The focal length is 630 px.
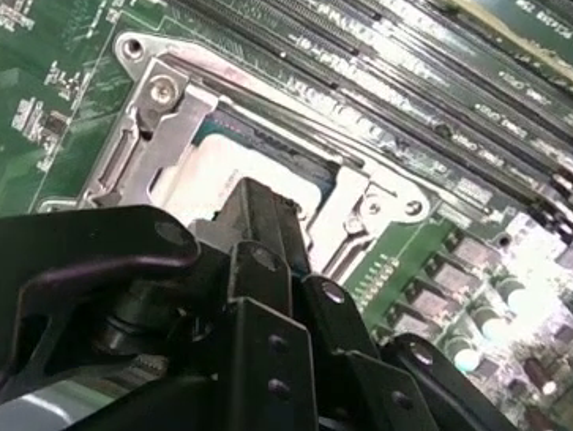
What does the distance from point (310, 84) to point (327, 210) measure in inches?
1.45

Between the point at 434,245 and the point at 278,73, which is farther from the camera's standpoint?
the point at 434,245

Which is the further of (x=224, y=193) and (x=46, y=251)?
(x=224, y=193)

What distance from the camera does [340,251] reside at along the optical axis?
19.6cm

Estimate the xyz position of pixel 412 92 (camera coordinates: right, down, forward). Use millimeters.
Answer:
(35, -34, 181)

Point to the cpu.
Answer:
(242, 168)

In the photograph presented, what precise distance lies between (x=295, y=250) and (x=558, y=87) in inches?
3.67

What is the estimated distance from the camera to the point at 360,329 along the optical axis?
0.12 meters

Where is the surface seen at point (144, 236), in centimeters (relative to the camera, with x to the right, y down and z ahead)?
(-2.4, 0.3, 10.5)

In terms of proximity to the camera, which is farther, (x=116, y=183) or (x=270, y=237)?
(x=116, y=183)

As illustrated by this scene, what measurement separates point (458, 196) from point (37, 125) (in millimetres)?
128

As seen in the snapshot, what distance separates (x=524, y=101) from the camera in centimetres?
18.2

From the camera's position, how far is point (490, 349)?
8.72 inches

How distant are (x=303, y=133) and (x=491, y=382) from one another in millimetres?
117

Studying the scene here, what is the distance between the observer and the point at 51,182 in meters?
0.18

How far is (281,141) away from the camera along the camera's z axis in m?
0.18

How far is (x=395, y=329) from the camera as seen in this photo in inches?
8.12

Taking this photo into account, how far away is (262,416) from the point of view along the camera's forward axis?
75 millimetres
